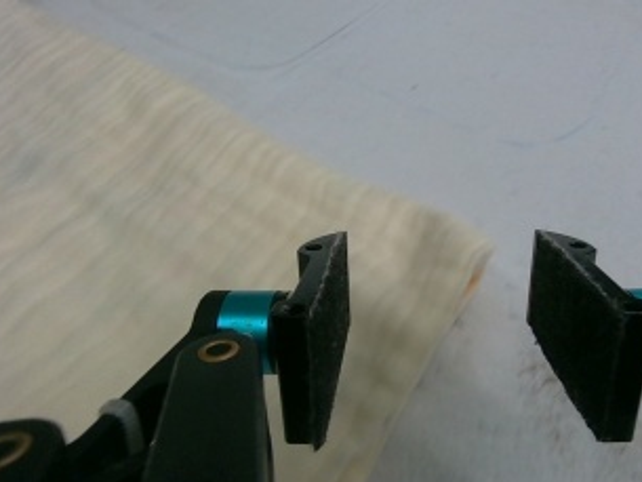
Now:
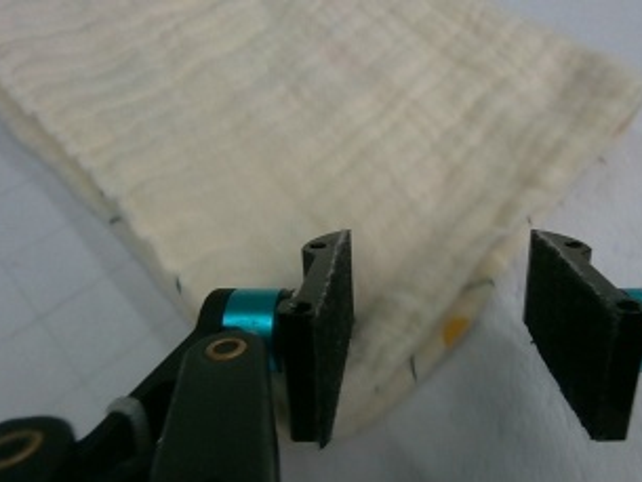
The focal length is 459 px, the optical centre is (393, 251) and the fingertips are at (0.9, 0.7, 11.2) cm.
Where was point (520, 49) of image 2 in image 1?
[367, 221]
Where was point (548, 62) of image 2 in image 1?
[395, 228]
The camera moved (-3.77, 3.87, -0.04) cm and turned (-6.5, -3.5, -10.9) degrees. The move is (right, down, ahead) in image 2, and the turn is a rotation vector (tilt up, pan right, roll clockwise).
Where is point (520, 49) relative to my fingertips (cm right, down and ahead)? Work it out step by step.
Match in image 1: (367, 221)
Lens distortion: small
Without the rotation = (367, 221) rotated by (6.5, 3.5, 10.9) degrees = (406, 167)
Disparity in y = 167 - 49 = 118 px
Pixels from centre = 167 - 251 = -84 px
Depth = (focal length * move down - pixels from centre * move ahead) / disparity = (459 * 3.87 - (-84) * (-0.04)) / 118 = (1776.33 - 3.36) / 118 = 1772.97 / 118 = 15.0 cm
Right of the camera = (x - centre x) * depth / focal length = (520 - 393) * 15.0 / 459 = 4.2 cm
Down from the camera = (y - centre y) * depth / focal length = (49 - 251) * 15.0 / 459 = -6.6 cm
From the fingertips = (right, down, depth) - fingertips = (4.2, -6.6, 15.0) - (0.9, 0.7, 11.2) = (3.3, -7.3, 3.8) cm
Between the fingers? no
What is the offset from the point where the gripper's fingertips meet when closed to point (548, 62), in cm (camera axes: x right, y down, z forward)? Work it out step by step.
Match in image 1: (395, 228)
Lens distortion: small
Without the rotation = (395, 228) rotated by (6.5, 3.5, 10.9) degrees = (433, 179)
Disparity in y = 179 - 62 = 117 px
Pixels from centre = 179 - 251 = -72 px
Depth = (focal length * move down - pixels from centre * move ahead) / disparity = (459 * 3.87 - (-72) * (-0.04)) / 117 = (1776.33 - 2.88) / 117 = 1773.45 / 117 = 15.2 cm
Right of the camera = (x - centre x) * depth / focal length = (548 - 393) * 15.2 / 459 = 5.1 cm
Down from the camera = (y - centre y) * depth / focal length = (62 - 251) * 15.2 / 459 = -6.3 cm
From the fingertips = (right, down, depth) - fingertips = (5.1, -6.3, 15.2) - (0.9, 0.7, 11.2) = (4.2, -7.0, 4.0) cm
Between the fingers? no
